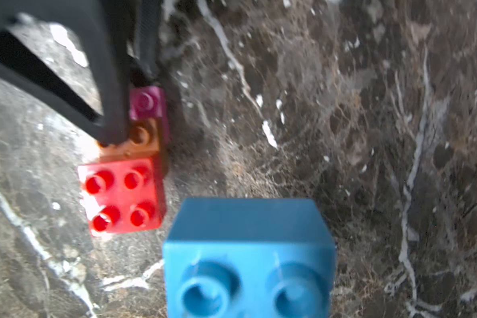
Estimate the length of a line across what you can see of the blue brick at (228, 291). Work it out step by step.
Real span ≈ 3.2 cm
Edge pixels: (166, 291), (330, 291)
Apparent span = 330 − 166 = 164 px
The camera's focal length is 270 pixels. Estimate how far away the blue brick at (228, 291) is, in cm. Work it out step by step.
Distance from the camera = focal length × real span / apparent span = 270 × 3.2 / 164 = 5.3 cm
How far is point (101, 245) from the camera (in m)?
0.18
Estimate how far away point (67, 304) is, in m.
0.19
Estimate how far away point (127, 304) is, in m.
0.19
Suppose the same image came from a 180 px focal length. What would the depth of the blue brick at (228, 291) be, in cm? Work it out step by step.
Distance from the camera = focal length × real span / apparent span = 180 × 3.2 / 164 = 3.5 cm
